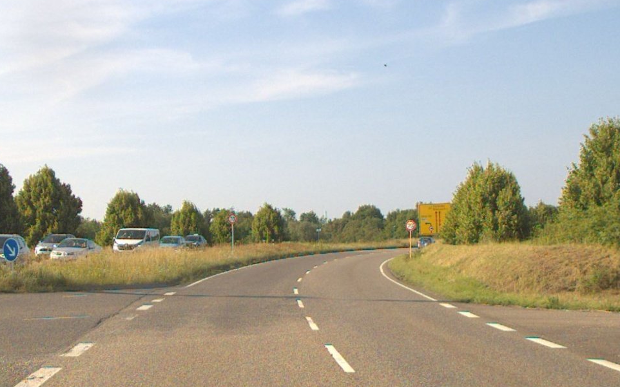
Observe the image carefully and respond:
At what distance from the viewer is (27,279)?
27450mm

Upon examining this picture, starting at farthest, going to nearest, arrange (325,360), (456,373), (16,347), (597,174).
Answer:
(597,174) → (16,347) → (325,360) → (456,373)

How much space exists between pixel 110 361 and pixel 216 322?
262 inches

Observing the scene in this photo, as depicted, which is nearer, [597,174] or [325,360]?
[325,360]

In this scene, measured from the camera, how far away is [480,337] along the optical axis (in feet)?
56.6

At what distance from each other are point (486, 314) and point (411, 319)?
2612 mm

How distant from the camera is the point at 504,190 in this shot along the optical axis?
201 feet

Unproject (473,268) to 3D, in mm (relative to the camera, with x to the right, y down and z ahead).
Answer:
(5819, 2569, 37648)

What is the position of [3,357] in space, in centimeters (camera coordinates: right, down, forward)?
(-388, 198, 1289)

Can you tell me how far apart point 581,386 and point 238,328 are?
7715mm

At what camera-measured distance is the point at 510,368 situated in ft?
42.9

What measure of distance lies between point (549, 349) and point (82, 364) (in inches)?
283

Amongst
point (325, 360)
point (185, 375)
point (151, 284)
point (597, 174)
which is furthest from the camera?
point (597, 174)

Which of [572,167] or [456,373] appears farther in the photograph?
[572,167]

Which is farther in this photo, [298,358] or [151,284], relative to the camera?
[151,284]

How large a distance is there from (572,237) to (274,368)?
24.6 m

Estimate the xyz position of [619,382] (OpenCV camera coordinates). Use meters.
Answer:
(3.53, 2.07, 12.11)

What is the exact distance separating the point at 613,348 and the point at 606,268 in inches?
598

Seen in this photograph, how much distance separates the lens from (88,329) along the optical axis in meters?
17.2

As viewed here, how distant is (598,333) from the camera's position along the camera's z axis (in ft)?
60.4

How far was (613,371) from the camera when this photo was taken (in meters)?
13.1

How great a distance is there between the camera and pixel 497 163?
6244cm

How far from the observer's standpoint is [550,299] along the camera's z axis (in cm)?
2638
